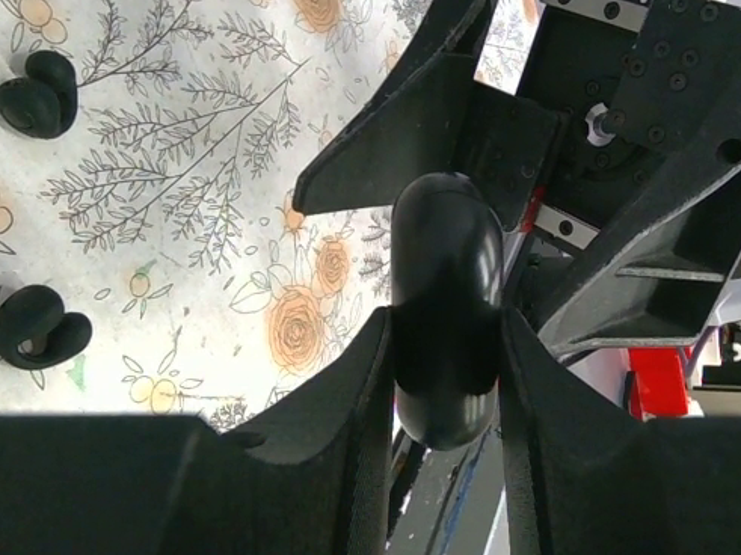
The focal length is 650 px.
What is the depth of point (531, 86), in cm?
25.4
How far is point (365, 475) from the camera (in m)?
0.085
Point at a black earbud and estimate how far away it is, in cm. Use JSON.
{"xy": [43, 335], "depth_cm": 19.1}
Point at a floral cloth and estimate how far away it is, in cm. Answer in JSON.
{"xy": [230, 29], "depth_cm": 27.5}
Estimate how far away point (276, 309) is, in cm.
29.3
